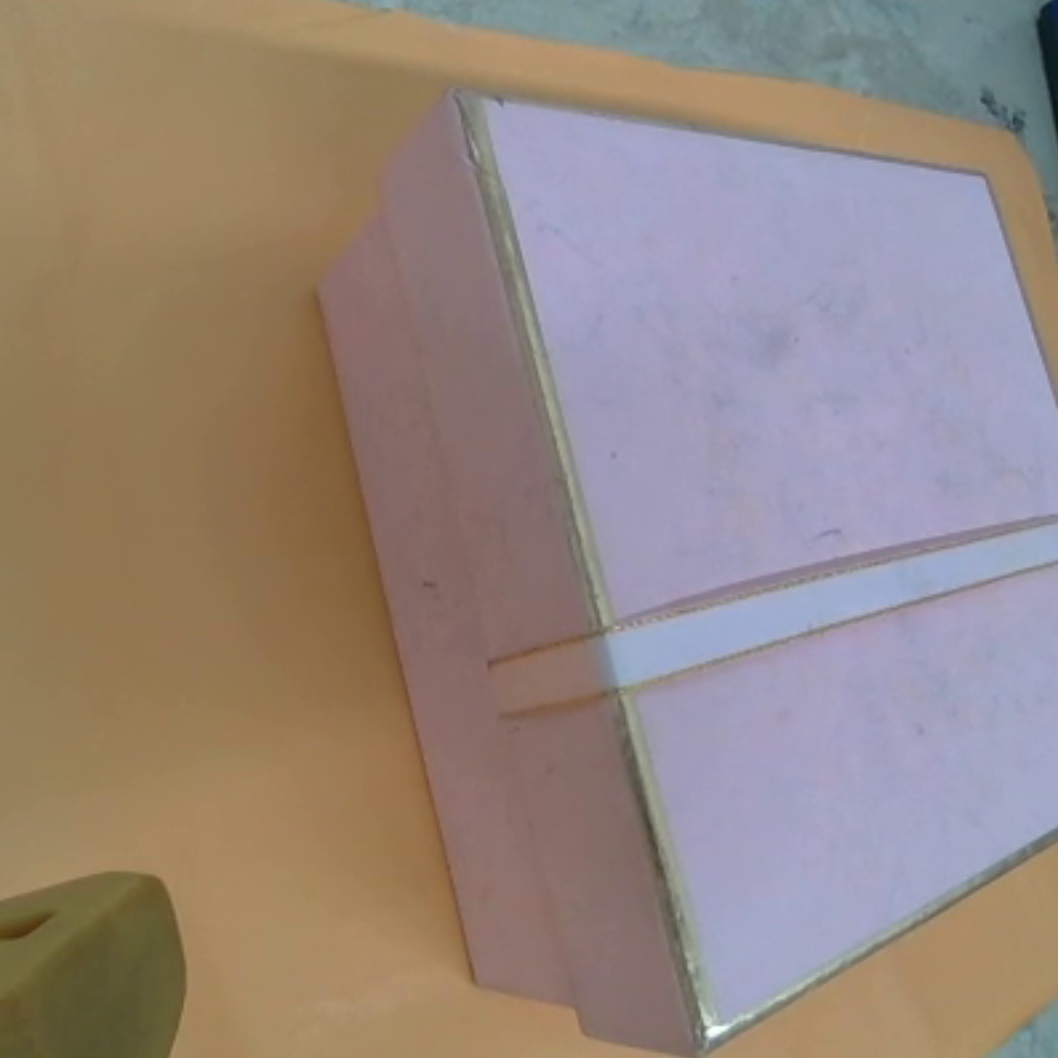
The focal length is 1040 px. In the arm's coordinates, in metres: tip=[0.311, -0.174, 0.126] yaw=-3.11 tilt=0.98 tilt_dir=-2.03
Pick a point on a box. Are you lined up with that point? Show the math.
Box: pixel (766, 643)
Where the gripper would land if lowered straight down: (247, 911)
Offset right in the picture: about 0.055 m
Offset up in the picture: about 0.041 m
Picture right, in the arm's axes = (cos(yaw), sin(yaw)) = (cos(-3.11), sin(-3.11)) = (-1.000, -0.032)
Picture up, in the arm's axes = (-sin(yaw), cos(yaw)) = (0.032, -1.000)
Move = offset right * picture right + offset up * picture up = 0.055 * (-1.000, -0.032) + 0.041 * (0.032, -1.000) = (-0.054, -0.043) m
New position = tip + move = (0.311, -0.174) + (-0.054, -0.043) = (0.257, -0.217) m
Distance to move = sqrt((-0.054)^2 + (-0.043)^2) = 0.069 m
Lined up (within 0.02 m)? 0.069 >= 0.02, so no
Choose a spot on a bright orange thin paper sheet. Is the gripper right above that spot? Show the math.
Bright orange thin paper sheet: pixel (83, 630)
Where the gripper would land if lowered straight down: (247, 911)
Offset right in the picture: about -0.034 m
Offset up in the picture: about 0.044 m
Picture right, in the arm's axes = (cos(yaw), sin(yaw)) = (cos(-3.11), sin(-3.11)) = (-1.000, -0.032)
Picture up, in the arm's axes = (-sin(yaw), cos(yaw)) = (0.032, -1.000)
Move = offset right * picture right + offset up * picture up = -0.034 * (-1.000, -0.032) + 0.044 * (0.032, -1.000) = (0.035, -0.043) m
New position = tip + move = (0.311, -0.174) + (0.035, -0.043) = (0.346, -0.217) m
Distance to move = sqrt(0.035^2 + (-0.043)^2) = 0.055 m
Lined up (within 0.02 m)? 0.055 >= 0.02, so no
